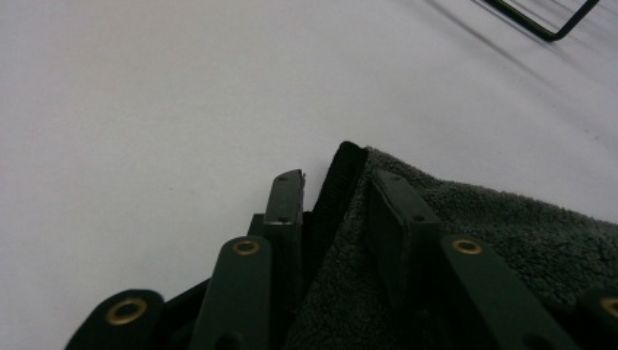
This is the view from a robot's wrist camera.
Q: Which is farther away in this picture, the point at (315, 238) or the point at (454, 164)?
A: The point at (454, 164), by depth.
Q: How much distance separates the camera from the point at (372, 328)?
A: 8.4 cm.
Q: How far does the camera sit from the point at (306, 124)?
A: Estimated at 14.1 cm.
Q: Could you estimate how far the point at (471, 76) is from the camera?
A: It's 15.6 cm away.
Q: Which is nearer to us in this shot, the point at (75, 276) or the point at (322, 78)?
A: The point at (75, 276) is the nearer one.
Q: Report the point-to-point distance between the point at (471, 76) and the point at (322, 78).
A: Straight line: 7.4 cm.
